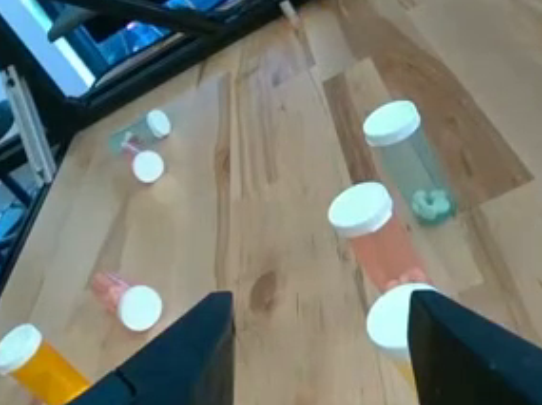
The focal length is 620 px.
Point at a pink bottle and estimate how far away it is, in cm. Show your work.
Position in the image: (364, 221)
Edges: (354, 251), (402, 228)
Apparent size = sqrt((402 - 354)^2 + (251 - 228)^2) = 53 px
Real size ≈ 2.1 cm
Depth = focal length * real size / apparent size = 620 * 2.1 / 53 = 24.6 cm
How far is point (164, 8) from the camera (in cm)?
68.9
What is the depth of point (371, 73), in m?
0.474
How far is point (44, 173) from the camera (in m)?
0.677
